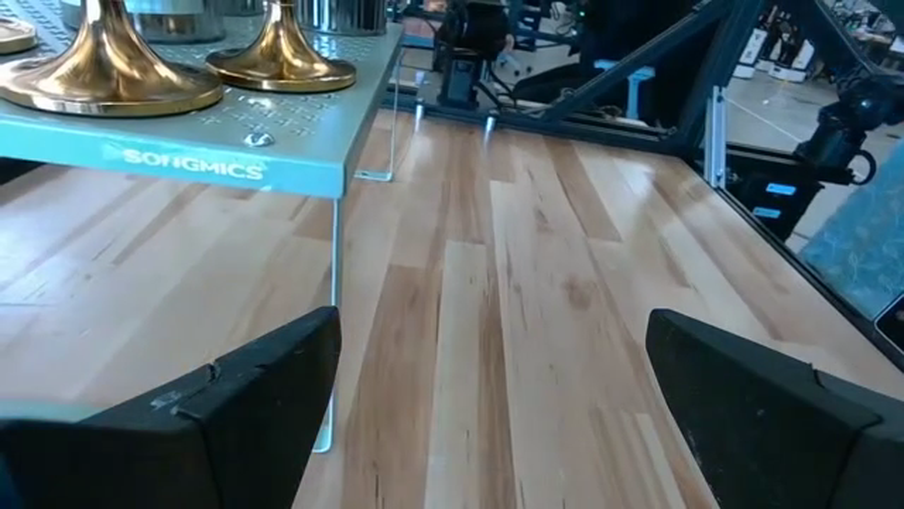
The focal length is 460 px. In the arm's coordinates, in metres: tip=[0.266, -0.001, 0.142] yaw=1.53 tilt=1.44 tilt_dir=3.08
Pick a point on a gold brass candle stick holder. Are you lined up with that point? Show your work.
Gold brass candle stick holder: at (23, 43)
Spot straight below the gripper: below the picture
Gap right in the picture ≈ -0.195 m
Gap up in the picture ≈ 0.117 m
Picture right, in the arm's axes = (cos(yaw), sin(yaw)) = (cos(1.53), sin(1.53)) = (0.041, 0.999)
Picture up, in the arm's axes = (-sin(yaw), cos(yaw)) = (-0.999, 0.041)
Move = gap right × picture right + gap up × picture up = -0.195 × (0.041, 0.999) + 0.117 × (-0.999, 0.041) = (-0.125, -0.190) m
Goal = tip + move = (0.266, -0.001) + (-0.125, -0.190) = (0.141, -0.191) m
Length of the move = √((-0.125)² + (-0.190)²) = 0.227 m
Lined up (within 0.02 m)? 0.227 ≥ 0.02, so no
